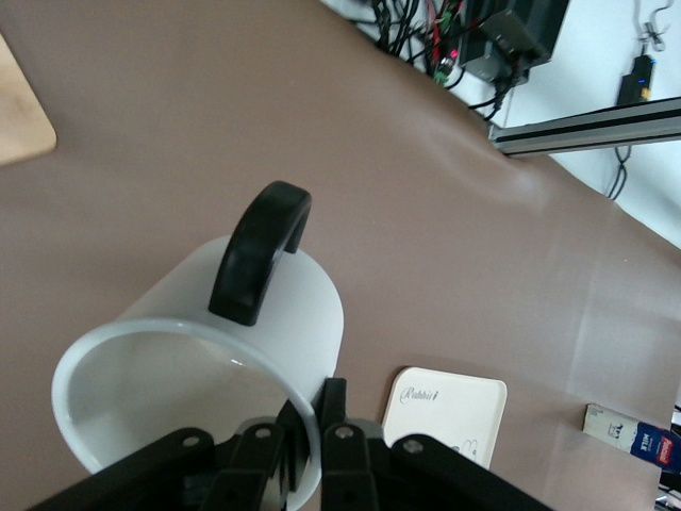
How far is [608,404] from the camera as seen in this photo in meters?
1.09

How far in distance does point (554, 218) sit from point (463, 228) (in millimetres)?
286

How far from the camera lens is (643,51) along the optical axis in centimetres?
101.9

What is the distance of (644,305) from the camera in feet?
3.81

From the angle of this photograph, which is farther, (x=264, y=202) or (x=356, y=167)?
(x=356, y=167)

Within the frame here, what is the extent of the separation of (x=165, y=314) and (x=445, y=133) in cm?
62.1

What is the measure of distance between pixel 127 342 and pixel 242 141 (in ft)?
1.20

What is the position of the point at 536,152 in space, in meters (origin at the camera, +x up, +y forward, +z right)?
(0.178, 0.679, 0.319)

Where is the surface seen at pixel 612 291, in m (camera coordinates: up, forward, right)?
(-0.079, 1.038, 0.681)

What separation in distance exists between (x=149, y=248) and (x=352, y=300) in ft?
0.90

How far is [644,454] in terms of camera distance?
0.88m

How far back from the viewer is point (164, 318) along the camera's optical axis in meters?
0.11

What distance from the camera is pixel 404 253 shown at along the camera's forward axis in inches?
24.94

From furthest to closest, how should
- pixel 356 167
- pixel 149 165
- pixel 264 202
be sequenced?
pixel 356 167 → pixel 149 165 → pixel 264 202

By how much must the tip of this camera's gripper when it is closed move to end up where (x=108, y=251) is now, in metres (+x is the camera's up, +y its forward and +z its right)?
(0.071, 0.246, -0.226)

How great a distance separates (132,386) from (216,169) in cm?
34.4

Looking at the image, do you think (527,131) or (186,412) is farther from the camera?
(527,131)

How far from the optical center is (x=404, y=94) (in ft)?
1.98

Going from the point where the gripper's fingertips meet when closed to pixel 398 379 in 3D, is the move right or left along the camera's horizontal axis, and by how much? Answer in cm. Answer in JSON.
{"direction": "right", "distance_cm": 9.6}

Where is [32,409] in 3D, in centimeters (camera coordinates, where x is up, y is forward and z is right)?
(-14.1, 38.7, -29.5)

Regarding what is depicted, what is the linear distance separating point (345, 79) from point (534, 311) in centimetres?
60.5

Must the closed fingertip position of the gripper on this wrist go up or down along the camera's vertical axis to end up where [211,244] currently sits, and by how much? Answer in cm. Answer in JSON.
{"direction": "up", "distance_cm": 6.9}

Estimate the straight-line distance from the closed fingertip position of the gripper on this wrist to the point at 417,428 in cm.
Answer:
57.8

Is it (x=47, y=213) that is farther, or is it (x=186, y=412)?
(x=47, y=213)

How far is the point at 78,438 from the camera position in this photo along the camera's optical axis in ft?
0.45

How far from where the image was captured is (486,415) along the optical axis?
2.589 feet

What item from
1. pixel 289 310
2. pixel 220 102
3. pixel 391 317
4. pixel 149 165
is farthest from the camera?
pixel 391 317
